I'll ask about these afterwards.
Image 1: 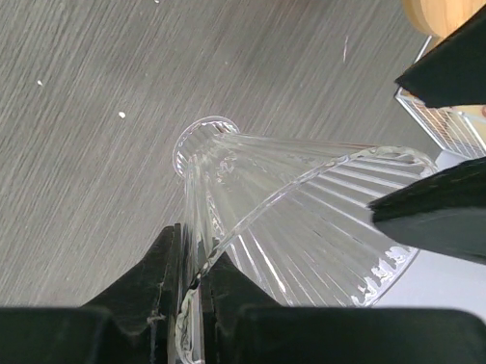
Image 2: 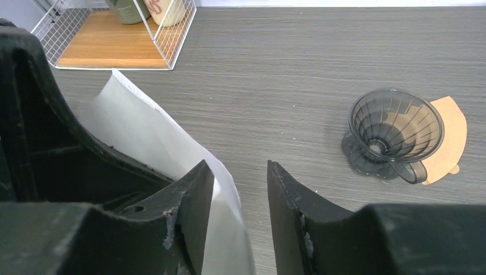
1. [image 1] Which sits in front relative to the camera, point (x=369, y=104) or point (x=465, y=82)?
point (x=465, y=82)
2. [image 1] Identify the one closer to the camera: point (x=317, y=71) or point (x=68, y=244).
point (x=68, y=244)
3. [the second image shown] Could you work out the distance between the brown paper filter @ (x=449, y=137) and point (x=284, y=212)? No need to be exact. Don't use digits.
forty centimetres
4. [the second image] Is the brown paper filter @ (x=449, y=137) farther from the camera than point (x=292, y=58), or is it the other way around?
point (x=292, y=58)
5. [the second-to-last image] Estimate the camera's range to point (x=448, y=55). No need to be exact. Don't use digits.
fifteen centimetres
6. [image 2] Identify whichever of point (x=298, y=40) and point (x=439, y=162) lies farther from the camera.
point (x=298, y=40)
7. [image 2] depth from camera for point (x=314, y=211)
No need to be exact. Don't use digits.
seven centimetres
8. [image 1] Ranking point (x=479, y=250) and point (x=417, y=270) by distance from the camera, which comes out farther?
point (x=417, y=270)
